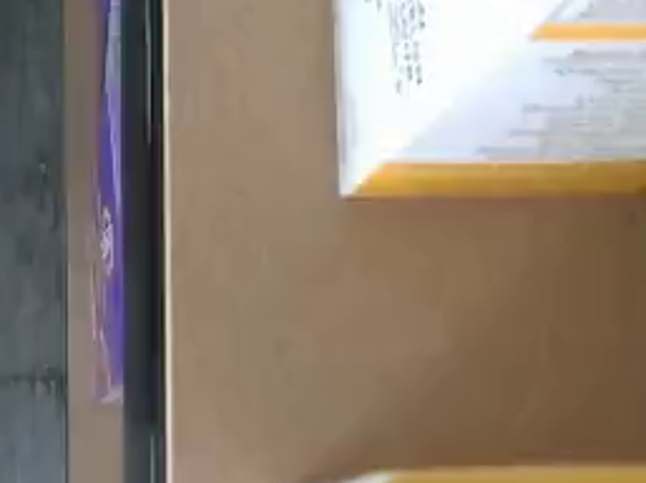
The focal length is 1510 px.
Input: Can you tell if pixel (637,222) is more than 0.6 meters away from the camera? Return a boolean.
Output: false
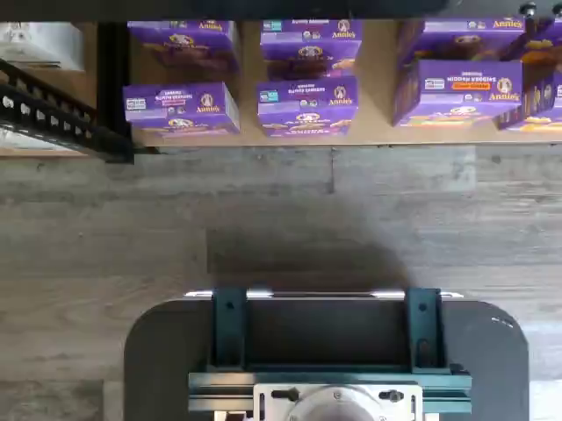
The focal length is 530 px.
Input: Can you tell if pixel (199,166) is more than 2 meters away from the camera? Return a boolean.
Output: false
